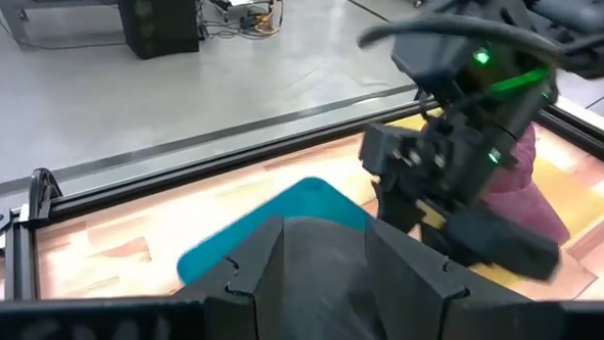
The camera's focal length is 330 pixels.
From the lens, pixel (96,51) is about 2.29 m away.
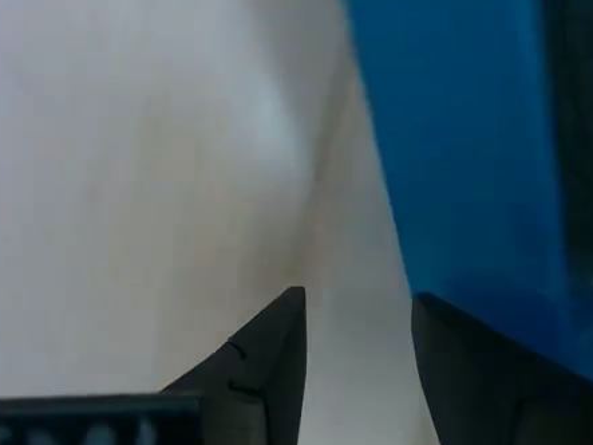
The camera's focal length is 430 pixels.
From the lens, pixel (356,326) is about 0.13 m away.
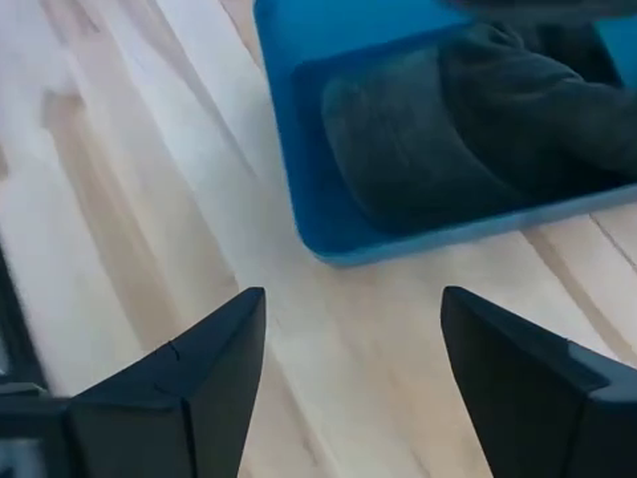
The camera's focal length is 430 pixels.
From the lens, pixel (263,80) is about 0.35 m away.
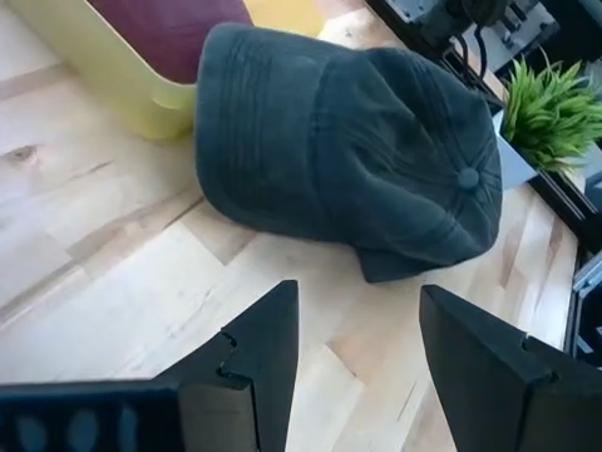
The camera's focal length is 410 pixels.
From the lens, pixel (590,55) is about 0.71 m away.
